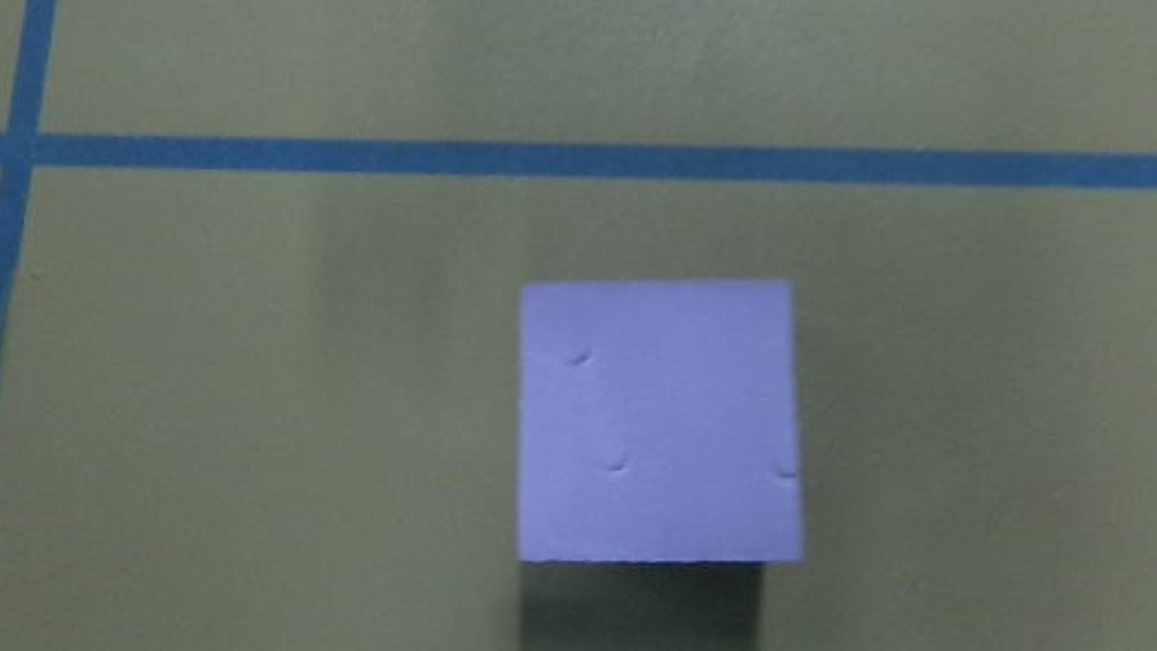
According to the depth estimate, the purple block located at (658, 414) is 9 inches from the camera.
